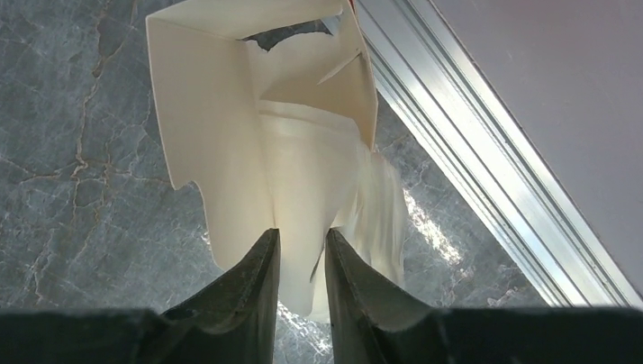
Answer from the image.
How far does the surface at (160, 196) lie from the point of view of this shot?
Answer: Approx. 0.243 metres.
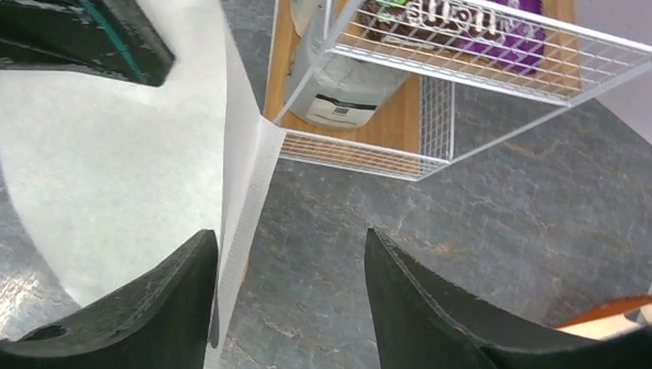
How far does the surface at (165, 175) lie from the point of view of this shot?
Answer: Approx. 0.156 metres.
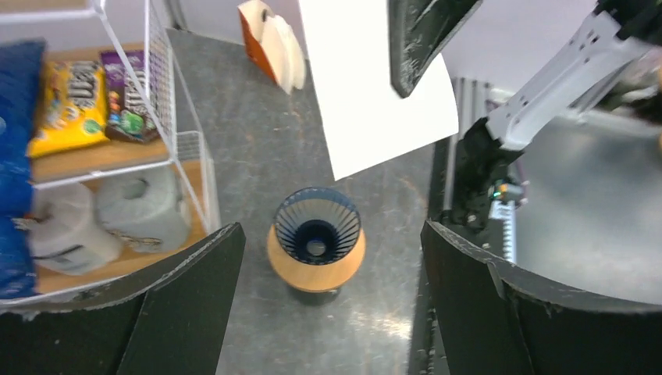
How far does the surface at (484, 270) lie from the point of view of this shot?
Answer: Approx. 0.091 metres.
